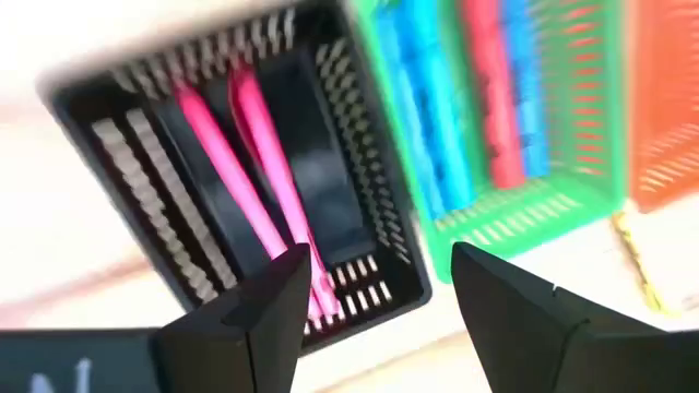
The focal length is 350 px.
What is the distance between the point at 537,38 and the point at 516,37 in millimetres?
12

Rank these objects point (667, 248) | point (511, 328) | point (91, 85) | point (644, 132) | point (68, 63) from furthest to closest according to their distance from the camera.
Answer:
point (667, 248), point (644, 132), point (68, 63), point (91, 85), point (511, 328)

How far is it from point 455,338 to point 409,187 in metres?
0.170

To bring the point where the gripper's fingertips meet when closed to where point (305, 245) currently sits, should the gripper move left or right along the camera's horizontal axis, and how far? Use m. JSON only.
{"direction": "left", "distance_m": 0.024}

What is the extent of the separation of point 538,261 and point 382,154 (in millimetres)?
180

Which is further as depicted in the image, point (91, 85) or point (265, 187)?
point (265, 187)

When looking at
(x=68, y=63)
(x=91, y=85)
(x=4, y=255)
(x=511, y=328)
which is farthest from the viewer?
(x=4, y=255)

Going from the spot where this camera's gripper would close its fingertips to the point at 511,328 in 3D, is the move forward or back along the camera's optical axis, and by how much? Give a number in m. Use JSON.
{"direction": "back", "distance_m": 0.036}

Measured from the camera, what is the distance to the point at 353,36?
134 mm

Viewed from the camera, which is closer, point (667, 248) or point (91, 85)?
point (91, 85)

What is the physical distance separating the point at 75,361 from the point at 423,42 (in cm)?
18.2

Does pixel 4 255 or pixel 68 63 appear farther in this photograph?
pixel 4 255

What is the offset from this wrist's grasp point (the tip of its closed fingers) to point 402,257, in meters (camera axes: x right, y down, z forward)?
(0.017, 0.012, 0.080)

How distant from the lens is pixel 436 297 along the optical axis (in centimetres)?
25.7

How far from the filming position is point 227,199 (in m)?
0.198

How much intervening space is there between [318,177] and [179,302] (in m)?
0.096

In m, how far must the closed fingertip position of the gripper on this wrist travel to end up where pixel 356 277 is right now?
0.103

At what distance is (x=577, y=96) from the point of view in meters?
0.184

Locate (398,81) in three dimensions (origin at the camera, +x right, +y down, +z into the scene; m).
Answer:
(0.023, -0.061, 0.181)

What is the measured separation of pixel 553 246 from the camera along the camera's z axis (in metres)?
0.264

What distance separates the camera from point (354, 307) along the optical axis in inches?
7.56

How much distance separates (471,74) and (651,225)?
0.686ft

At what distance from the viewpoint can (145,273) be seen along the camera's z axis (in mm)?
205

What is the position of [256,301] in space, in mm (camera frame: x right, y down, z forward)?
(-18, 19, 67)

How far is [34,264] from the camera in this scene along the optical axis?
18.9cm

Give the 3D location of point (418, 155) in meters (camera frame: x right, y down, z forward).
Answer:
(0.037, -0.025, 0.197)

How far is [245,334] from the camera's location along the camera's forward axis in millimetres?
57
